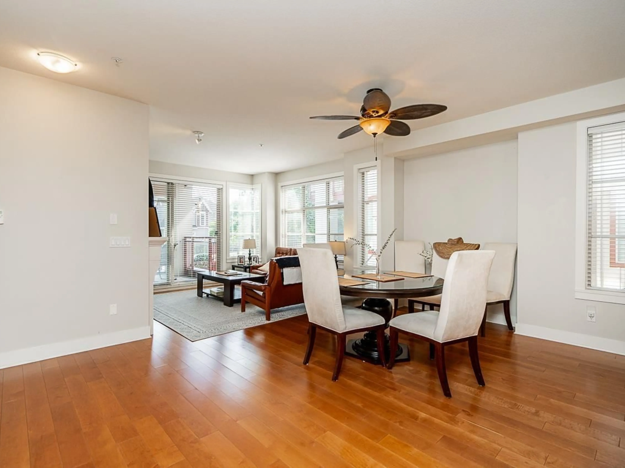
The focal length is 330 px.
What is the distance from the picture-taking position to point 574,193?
3613 millimetres

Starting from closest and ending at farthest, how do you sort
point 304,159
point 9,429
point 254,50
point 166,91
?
point 9,429, point 254,50, point 166,91, point 304,159

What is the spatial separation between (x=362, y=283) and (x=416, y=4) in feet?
6.88

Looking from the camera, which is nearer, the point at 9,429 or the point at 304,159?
the point at 9,429

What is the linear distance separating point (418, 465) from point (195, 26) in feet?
9.86

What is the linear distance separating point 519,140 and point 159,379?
4539mm

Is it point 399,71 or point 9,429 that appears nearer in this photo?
point 9,429

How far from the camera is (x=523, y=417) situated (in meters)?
2.19

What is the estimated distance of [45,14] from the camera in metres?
2.09

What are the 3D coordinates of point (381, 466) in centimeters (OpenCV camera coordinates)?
(35, 119, 171)

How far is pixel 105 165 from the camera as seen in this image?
336cm

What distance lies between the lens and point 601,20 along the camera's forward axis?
230 centimetres

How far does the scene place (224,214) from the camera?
7560mm

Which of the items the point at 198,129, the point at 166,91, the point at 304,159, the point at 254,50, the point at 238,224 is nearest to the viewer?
the point at 254,50

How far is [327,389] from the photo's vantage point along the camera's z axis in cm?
254

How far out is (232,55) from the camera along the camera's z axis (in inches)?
104

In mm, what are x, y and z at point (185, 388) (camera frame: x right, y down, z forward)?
(-981, 1184, 2498)

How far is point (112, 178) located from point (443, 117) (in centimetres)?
391

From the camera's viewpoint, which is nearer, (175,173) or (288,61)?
(288,61)

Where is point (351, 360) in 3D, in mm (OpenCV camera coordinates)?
(367, 1196, 3133)

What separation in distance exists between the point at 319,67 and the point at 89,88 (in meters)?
2.32

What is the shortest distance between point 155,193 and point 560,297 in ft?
21.9

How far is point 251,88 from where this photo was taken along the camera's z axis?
10.7ft
